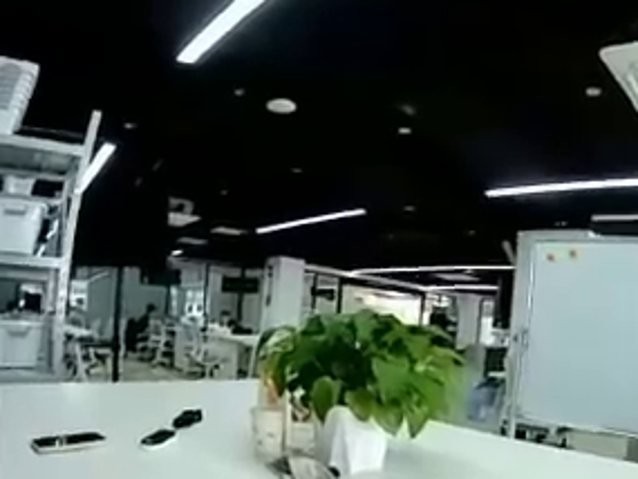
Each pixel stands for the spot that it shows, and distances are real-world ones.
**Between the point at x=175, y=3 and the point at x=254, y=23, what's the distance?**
52 centimetres

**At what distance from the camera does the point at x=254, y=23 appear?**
276 centimetres

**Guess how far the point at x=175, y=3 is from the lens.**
259 centimetres

